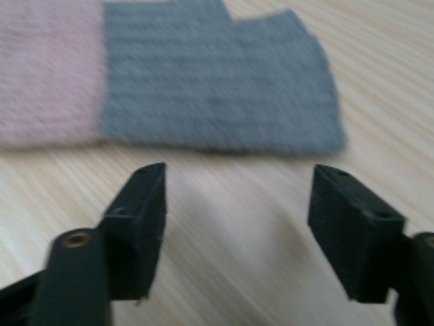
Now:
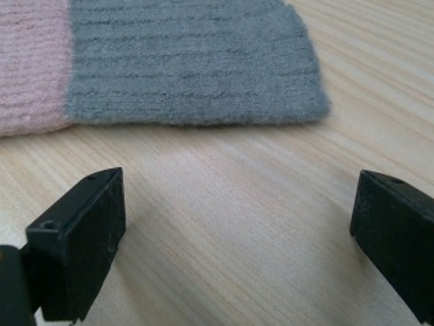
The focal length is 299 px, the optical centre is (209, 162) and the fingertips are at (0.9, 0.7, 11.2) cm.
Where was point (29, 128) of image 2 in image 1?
[63, 142]
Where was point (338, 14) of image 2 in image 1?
[360, 47]
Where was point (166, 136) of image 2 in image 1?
[192, 159]
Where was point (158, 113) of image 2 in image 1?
[186, 136]
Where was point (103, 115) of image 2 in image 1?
[134, 135]
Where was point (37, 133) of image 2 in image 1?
[70, 148]
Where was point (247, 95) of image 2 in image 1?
[270, 124]
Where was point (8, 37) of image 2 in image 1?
[45, 50]
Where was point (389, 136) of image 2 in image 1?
[399, 173]
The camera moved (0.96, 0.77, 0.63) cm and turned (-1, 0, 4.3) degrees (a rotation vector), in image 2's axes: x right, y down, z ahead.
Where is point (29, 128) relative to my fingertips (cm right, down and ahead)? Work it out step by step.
Match in image 1: (63, 142)
Lens distortion: small
With the camera's turn undone = (63, 142) rotated by (1, 0, -4.3) degrees = (62, 148)
Shift in x = 62 − 29 = 33 px
Pixels from centre = 62 − 209 = -147 px
Depth = (focal length × move right − pixels from centre × move ahead) / shift = (299 × 0.96 − (-147) × 0.63) / 33 = (287.04 − (-92.61)) / 33 = 379.65 / 33 = 11.5 cm
Right of the camera = (x − centre x) × depth / focal length = (29 − 209) × 11.5 / 299 = -6.9 cm
Down from the camera = (y − centre y) × depth / focal length = (128 − 162) × 11.5 / 299 = -1.3 cm
Offset = (right, down, depth) − fingertips = (-6.9, -1.3, 11.5) − (0.9, 0.7, 11.2) = (-7.8, -2.0, 0.3) cm
If I closed now, would that point be between the fingertips? no
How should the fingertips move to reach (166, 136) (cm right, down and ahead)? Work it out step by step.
Match in image 1: (192, 159)
Lens distortion: small
With the camera's turn undone = (192, 159) rotated by (1, 0, -4.3) degrees = (192, 155)
Shift in x = 192 − 166 = 26 px
Pixels from centre = 192 − 209 = -17 px
Depth = (focal length × move right − pixels from centre × move ahead) / shift = (299 × 0.96 − (-17) × 0.63) / 26 = (287.04 − (-10.71)) / 26 = 297.75 / 26 = 11.5 cm
Right of the camera = (x − centre x) × depth / focal length = (166 − 209) × 11.5 / 299 = -1.7 cm
Down from the camera = (y − centre y) × depth / focal length = (136 − 162) × 11.5 / 299 = -1.0 cm
Offset = (right, down, depth) − fingertips = (-1.7, -1.0, 11.5) − (0.9, 0.7, 11.2) = (-2.6, -1.7, 0.3) cm
If I closed now, would that point be between the fingertips? maybe
